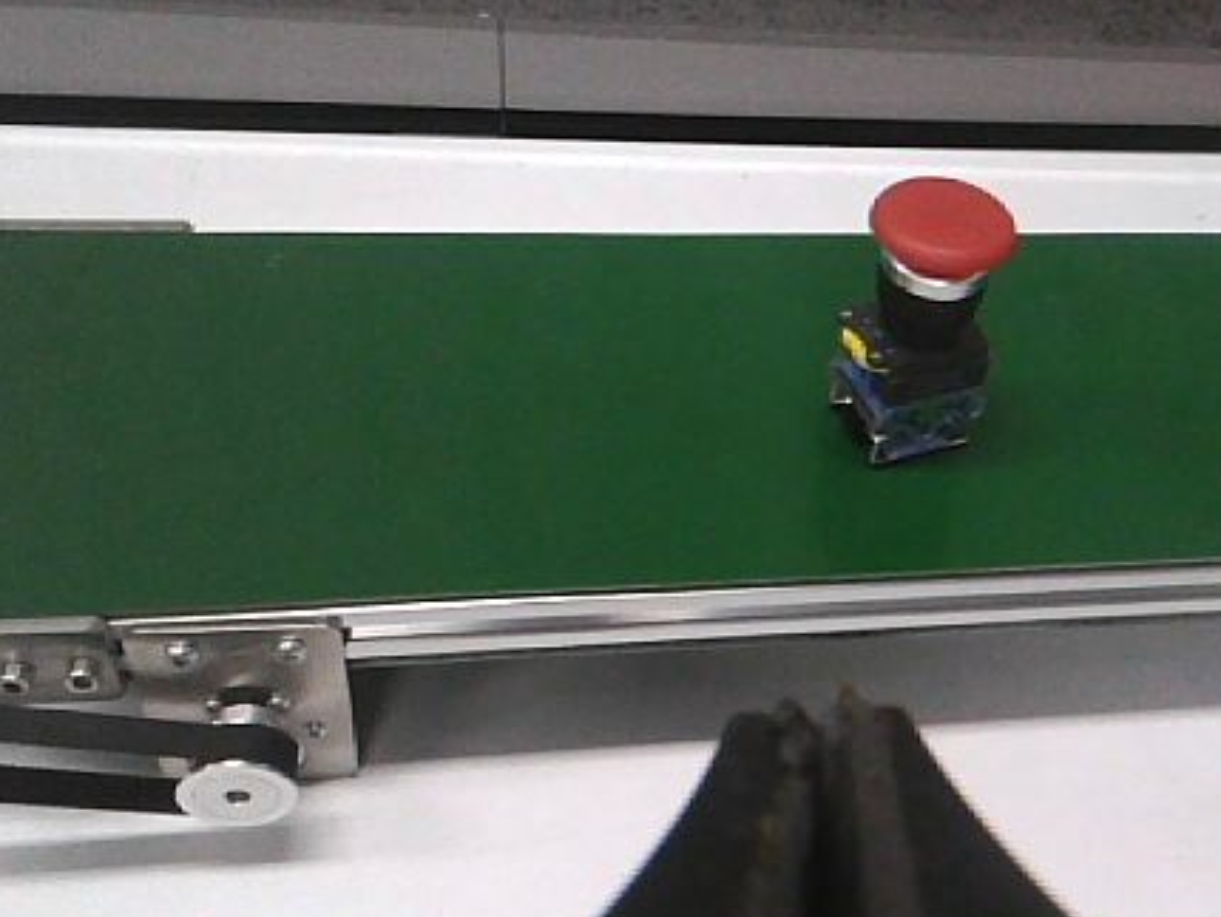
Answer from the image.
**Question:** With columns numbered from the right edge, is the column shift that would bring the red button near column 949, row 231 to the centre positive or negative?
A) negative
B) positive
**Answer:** B) positive

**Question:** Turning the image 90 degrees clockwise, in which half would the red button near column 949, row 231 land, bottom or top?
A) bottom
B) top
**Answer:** A) bottom

